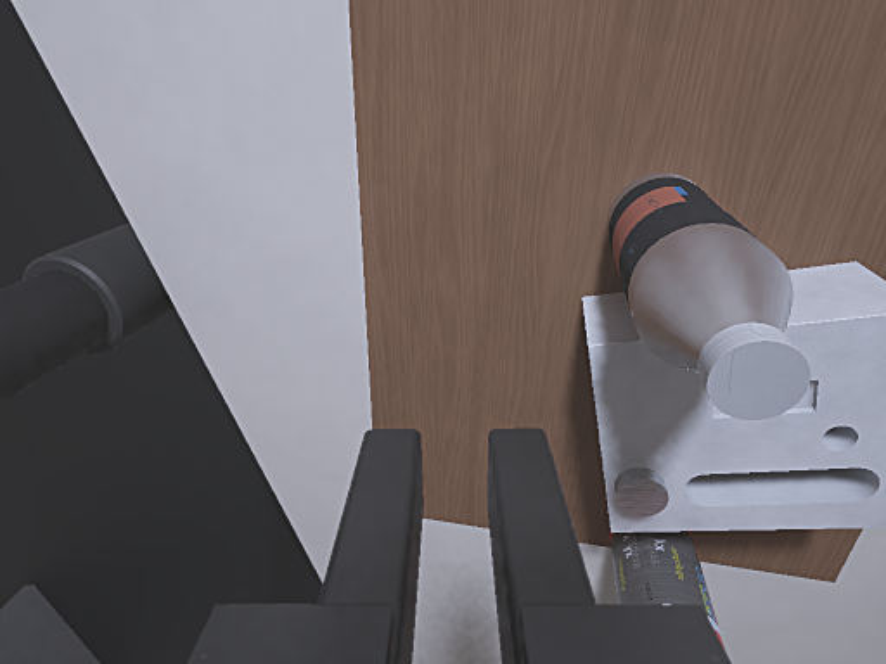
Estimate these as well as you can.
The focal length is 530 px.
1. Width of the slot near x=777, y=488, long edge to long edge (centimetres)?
2.7 centimetres
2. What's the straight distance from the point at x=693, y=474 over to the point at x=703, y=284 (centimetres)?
18.5 centimetres
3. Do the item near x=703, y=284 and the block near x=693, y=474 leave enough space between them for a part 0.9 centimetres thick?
yes
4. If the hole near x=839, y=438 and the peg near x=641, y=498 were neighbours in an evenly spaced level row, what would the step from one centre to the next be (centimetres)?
11.5 centimetres
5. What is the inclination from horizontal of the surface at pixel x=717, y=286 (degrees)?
65 degrees
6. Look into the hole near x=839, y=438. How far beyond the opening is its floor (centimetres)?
1.8 centimetres
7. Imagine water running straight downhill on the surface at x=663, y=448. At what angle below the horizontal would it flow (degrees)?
0 degrees
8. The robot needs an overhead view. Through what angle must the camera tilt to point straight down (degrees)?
29 degrees
